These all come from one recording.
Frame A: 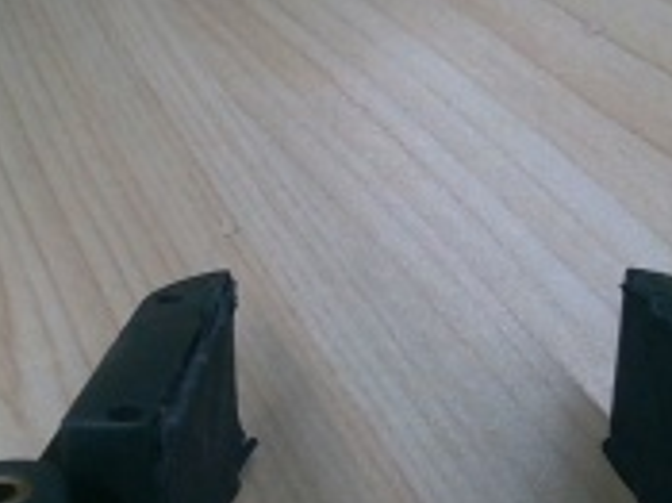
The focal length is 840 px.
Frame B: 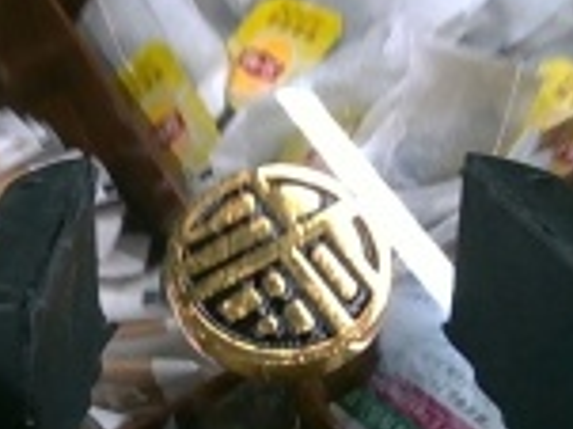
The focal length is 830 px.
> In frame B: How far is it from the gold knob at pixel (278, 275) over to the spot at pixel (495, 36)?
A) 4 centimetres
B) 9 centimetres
B
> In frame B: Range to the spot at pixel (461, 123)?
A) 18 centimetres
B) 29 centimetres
A
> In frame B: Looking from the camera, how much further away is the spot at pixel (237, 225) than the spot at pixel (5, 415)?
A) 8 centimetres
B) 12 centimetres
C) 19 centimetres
A
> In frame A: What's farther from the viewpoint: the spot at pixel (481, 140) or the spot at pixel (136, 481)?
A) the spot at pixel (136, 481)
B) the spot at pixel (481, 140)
B
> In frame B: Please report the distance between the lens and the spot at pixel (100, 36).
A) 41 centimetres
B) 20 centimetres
B
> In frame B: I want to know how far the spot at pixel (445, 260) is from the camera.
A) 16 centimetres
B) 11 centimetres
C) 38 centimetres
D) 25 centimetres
A
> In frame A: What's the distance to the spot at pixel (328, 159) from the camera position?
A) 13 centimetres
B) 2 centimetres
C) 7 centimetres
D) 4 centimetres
A
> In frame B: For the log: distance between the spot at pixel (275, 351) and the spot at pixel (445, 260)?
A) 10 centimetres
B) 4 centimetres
B
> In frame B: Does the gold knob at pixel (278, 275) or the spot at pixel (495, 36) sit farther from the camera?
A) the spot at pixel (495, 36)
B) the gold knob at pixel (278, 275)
A
